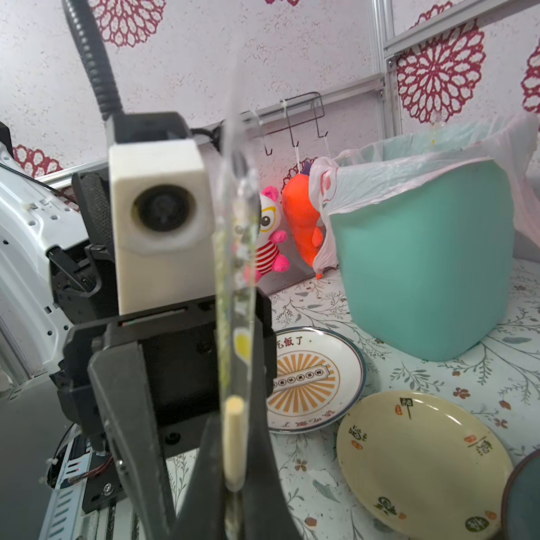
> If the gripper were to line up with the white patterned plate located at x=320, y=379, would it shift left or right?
right
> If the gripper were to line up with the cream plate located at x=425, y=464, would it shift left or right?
right
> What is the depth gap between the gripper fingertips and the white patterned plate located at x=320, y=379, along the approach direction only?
0.263 m
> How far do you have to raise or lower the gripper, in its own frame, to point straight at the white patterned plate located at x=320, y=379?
0.249 m down
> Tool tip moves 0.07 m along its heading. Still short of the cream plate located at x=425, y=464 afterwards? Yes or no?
yes
